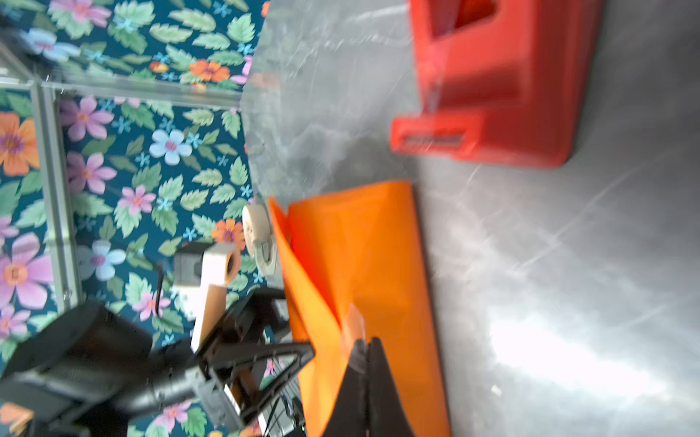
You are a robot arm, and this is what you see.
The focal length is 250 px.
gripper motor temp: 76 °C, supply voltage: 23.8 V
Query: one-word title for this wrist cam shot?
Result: Gripping
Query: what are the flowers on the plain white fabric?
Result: The fabric is dark teal-blue, not white; its flowers are pink, orange and pale blue.
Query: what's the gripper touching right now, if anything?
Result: Its black fingers are at a flat orange item that looks like a folded sheet or cloth.
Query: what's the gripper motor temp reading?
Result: The gripper motor temp reads 76 °C.
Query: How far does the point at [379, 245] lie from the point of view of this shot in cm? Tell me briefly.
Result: Close to 16.8 cm.
